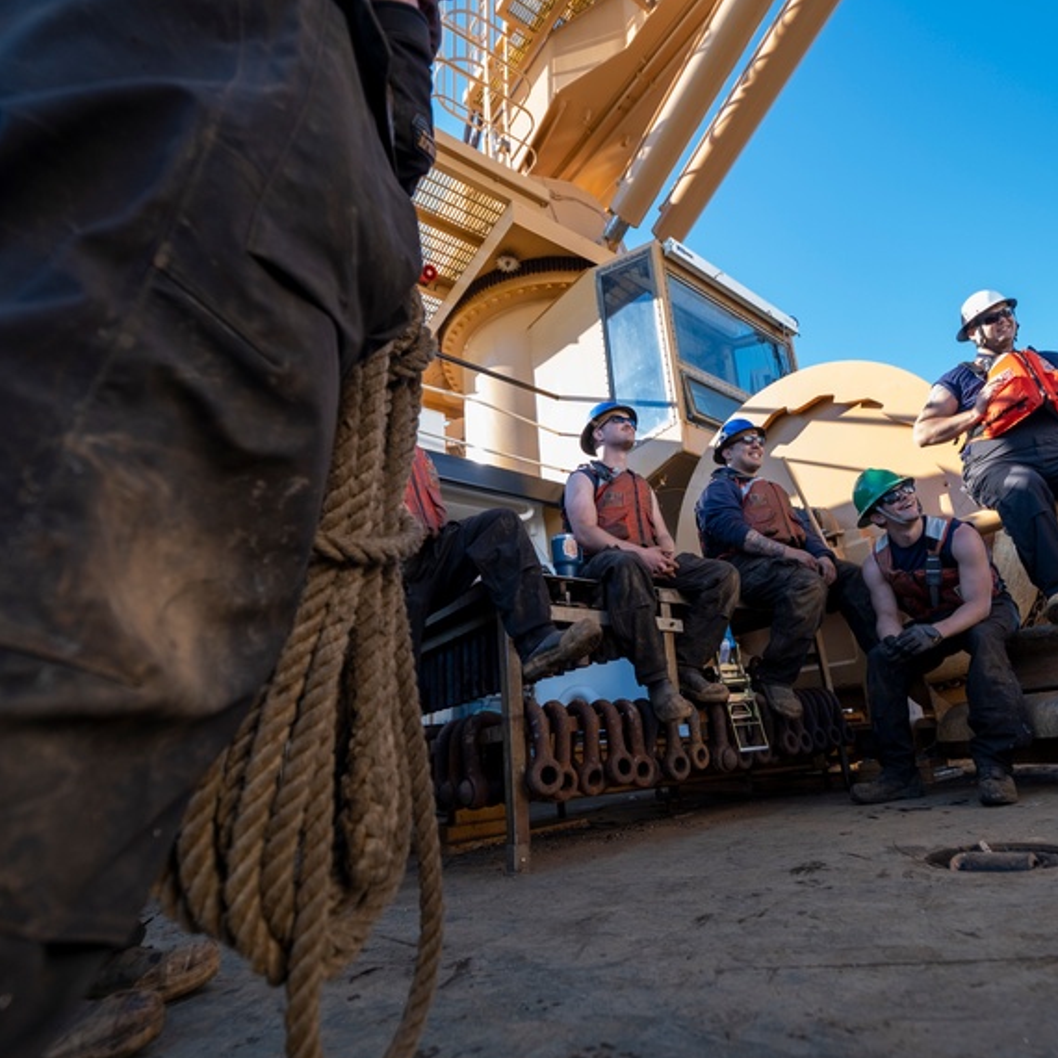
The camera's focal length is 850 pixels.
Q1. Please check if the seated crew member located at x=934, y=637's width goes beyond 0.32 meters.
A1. yes

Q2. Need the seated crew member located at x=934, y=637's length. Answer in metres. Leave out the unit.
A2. 1.11

